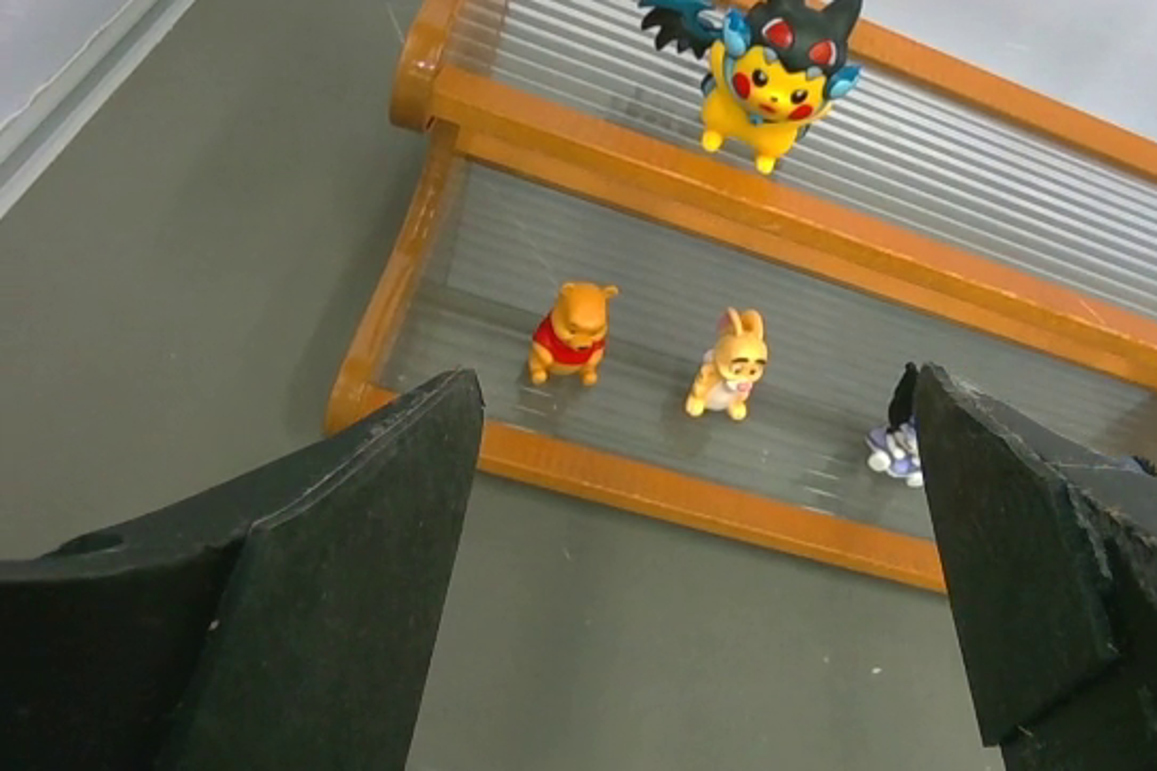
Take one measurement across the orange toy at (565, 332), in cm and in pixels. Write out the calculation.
Physical size ~ 3.1 cm
Opposite edges: (537, 326), (606, 341)
Apparent size = sqrt((606 - 537)**2 + (341 - 326)**2) = 71 px
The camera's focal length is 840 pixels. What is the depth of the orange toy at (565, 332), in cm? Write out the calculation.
Depth = focal length * physical size / apparent size = 840 * 3.1 / 71 = 36.7 cm
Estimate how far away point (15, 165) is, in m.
0.360
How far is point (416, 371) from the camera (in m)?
0.361
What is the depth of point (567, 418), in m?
0.369
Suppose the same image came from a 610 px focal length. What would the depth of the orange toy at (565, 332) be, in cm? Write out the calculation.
Depth = focal length * physical size / apparent size = 610 * 3.1 / 71 = 26.6 cm
